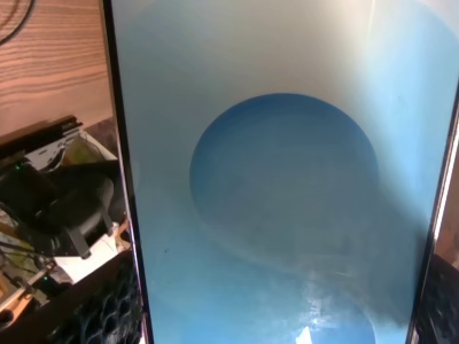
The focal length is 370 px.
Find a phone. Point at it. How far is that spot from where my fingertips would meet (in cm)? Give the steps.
Where the fingertips would meet: at (277, 270), depth ~ 9.5 cm
Phone: at (292, 52), depth ~ 7.3 cm
Forward = object depth - fingertip depth = 7.3 - 9.5 = -2.2 cm
Right of the fingertips ~ 0.3 cm
Down from the fingertips ~ -5.1 cm
Straight-line distance = sqrt(forward**2 + right**2 + down**2) = sqrt((-2.2)**2 + 0.3**2 + (-5.1)**2) = 5.6 cm
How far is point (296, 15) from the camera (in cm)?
7.1
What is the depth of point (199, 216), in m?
0.087
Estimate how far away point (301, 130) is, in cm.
7.8
